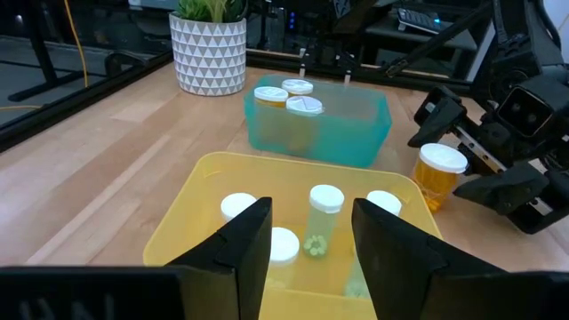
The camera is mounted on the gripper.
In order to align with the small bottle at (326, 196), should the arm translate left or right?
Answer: Right, as far as I can tell.
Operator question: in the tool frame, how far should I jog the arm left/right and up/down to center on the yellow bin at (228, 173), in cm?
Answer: The alignment correction needed for the yellow bin at (228, 173) in the gripper's own frame is 6.4 cm to the left and 4.3 cm down.
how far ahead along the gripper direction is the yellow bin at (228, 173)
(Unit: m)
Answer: Something like 0.147 m.
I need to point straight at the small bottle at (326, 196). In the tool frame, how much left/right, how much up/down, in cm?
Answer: Move the gripper 2.1 cm to the right and 4.6 cm down.
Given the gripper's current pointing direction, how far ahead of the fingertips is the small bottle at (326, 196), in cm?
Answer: The small bottle at (326, 196) is 10.8 cm ahead.
